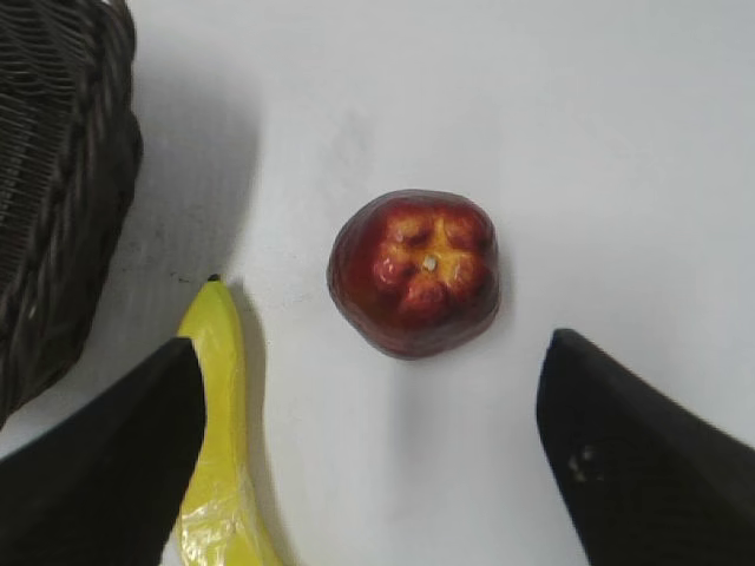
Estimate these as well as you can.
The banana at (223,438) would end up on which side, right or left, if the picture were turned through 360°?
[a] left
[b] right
a
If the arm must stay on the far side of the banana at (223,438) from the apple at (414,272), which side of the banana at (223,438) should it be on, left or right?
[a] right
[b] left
b
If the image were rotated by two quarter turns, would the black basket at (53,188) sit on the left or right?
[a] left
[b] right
b
